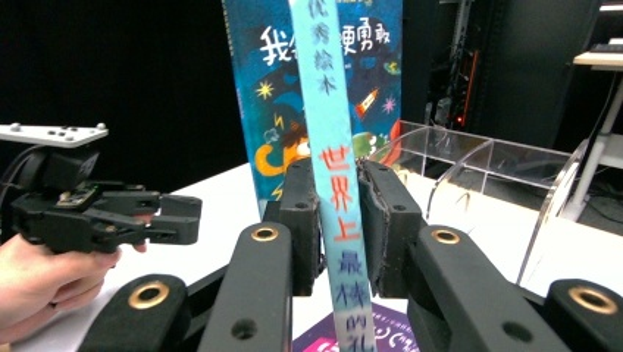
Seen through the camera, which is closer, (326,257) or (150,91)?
(326,257)

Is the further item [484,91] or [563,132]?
[484,91]

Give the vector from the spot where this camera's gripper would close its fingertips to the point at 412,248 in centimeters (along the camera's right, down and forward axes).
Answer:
(1.6, 1.1, -3.5)

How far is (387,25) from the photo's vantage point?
366mm

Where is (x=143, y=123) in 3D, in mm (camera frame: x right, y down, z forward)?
(-529, -164, 1004)

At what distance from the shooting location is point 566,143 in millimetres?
1498

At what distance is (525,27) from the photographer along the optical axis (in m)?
1.505

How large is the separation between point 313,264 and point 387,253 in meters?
0.019

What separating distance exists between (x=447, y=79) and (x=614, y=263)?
67.51 inches

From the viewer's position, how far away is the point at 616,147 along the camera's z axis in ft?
4.629

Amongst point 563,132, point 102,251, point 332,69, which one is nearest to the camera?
point 332,69

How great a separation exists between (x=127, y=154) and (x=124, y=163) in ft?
0.097

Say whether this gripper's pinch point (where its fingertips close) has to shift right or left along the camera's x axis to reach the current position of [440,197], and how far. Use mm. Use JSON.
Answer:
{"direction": "right", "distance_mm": 110}

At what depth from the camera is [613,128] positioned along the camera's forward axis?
1.432m

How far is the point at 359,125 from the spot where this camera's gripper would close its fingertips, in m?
0.287

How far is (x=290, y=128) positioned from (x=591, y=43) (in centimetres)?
163.2

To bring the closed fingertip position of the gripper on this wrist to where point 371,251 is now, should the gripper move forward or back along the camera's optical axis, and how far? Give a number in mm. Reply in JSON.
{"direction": "back", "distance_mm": 23}

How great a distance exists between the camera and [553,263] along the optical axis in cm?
34.9

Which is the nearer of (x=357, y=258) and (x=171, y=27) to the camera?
(x=357, y=258)

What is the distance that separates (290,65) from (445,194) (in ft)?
0.639

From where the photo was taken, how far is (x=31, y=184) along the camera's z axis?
0.230 m

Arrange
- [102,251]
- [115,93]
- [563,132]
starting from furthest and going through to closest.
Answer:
[563,132]
[115,93]
[102,251]

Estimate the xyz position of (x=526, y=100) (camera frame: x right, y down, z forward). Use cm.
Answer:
(102.7, -35.9, 150.7)

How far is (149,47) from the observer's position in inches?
37.68

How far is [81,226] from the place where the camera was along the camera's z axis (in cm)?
22.6

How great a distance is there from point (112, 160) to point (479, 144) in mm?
1002

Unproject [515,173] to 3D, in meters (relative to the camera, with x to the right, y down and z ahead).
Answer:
(0.223, -0.002, 0.347)
